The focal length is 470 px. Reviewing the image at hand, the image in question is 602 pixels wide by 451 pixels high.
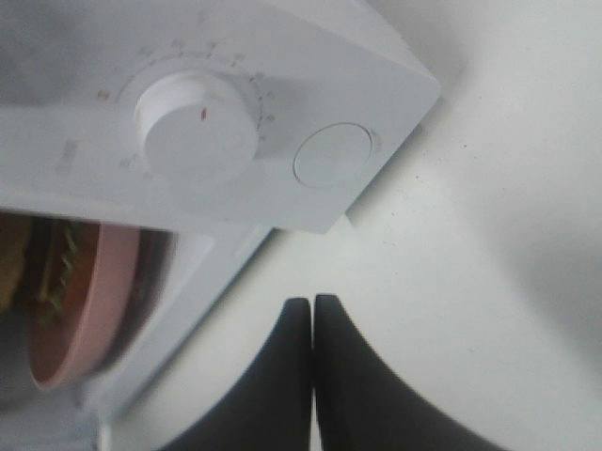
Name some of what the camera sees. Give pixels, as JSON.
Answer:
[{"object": "burger", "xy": [52, 267]}]

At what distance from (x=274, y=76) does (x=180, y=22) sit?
0.114 ft

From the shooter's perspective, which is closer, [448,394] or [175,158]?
[175,158]

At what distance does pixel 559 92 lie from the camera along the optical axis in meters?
0.163

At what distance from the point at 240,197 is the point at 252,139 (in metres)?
0.040

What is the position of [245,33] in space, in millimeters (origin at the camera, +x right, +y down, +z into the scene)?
(-17, -53, 143)

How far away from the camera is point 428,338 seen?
0.624 feet

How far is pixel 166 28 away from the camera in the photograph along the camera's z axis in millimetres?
133

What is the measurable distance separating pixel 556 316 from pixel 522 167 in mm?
52

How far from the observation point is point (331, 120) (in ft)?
0.581

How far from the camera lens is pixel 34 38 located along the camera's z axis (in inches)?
4.86

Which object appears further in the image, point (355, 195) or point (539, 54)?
point (355, 195)

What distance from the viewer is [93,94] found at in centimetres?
13.8

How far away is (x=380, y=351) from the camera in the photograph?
209 mm

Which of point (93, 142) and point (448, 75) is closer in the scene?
point (93, 142)

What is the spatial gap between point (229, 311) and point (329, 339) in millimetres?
243

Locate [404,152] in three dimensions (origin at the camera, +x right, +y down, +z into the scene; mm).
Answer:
(48, -26, 219)

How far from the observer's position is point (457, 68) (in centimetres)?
20.2
